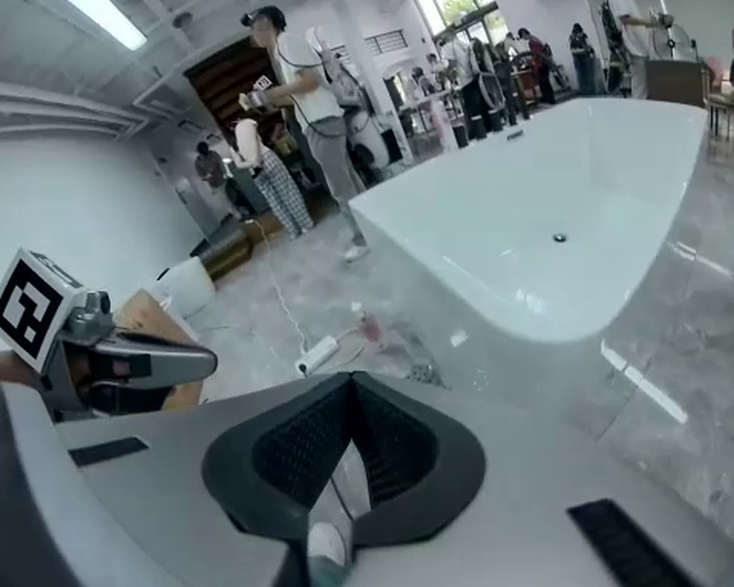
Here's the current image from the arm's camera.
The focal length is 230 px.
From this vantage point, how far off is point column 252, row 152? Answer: Around 171.9 centimetres
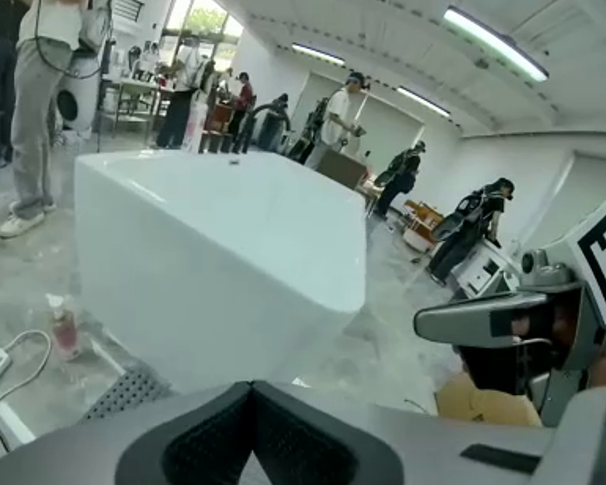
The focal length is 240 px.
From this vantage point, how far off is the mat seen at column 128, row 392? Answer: Around 47.6 centimetres
